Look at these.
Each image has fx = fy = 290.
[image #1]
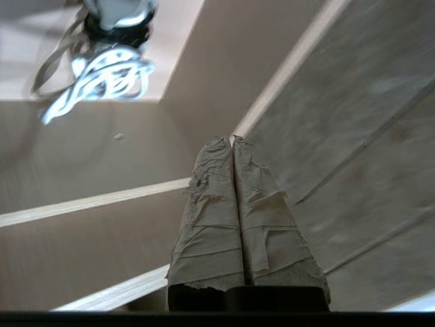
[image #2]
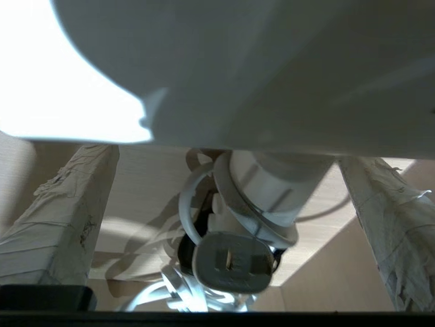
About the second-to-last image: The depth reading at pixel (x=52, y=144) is 267 millimetres.
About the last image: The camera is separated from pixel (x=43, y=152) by 134 millimetres.
